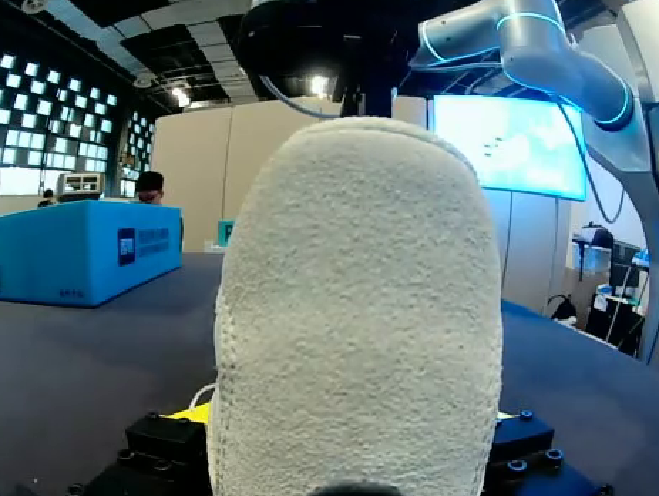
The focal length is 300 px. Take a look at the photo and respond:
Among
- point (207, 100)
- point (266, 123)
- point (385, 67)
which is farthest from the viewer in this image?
point (207, 100)

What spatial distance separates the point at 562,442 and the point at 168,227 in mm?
691

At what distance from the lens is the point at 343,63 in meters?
0.17

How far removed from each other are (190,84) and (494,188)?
5672 mm

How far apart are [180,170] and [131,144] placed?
376.9 centimetres

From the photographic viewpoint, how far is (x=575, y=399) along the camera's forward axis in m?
0.15

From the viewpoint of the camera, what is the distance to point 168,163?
2.37 metres

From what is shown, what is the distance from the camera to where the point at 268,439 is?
0.04 m

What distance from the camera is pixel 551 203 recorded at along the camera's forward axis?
211.3 centimetres

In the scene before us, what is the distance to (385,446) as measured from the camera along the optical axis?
43 millimetres

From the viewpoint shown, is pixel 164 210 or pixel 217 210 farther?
pixel 217 210

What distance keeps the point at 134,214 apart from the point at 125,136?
597.0 cm

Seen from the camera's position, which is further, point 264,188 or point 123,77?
point 123,77

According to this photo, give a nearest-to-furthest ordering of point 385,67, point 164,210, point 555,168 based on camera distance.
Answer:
point 385,67 < point 164,210 < point 555,168

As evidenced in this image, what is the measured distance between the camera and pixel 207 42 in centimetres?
370.5

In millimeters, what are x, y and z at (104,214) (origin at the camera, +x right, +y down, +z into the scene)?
(-310, -57, 330)

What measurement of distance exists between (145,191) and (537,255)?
10.157 feet

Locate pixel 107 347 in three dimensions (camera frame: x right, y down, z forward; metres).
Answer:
(-0.205, 0.082, 0.209)

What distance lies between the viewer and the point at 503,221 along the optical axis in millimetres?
2245

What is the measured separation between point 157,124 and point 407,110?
87.33 inches

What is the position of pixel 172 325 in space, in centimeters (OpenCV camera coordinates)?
(-16.9, 7.8, 28.4)

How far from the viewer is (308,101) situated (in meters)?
2.20

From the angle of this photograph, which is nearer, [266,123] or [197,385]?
[197,385]
